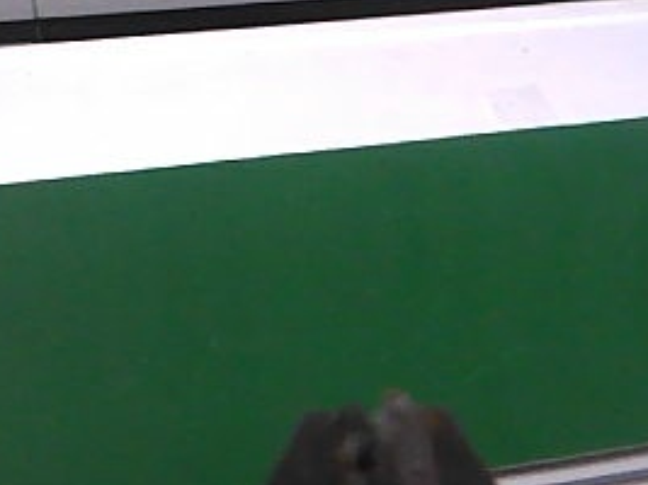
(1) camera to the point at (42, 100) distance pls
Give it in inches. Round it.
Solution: 22 inches.
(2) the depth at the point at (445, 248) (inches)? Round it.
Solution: 16 inches.
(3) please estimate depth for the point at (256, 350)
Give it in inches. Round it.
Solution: 14 inches.
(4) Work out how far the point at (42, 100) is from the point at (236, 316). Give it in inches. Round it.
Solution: 9 inches.
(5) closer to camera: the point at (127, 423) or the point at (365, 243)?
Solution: The point at (127, 423).
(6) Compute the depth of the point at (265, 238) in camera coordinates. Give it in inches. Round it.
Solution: 16 inches.
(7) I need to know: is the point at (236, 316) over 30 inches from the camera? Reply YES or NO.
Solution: NO.
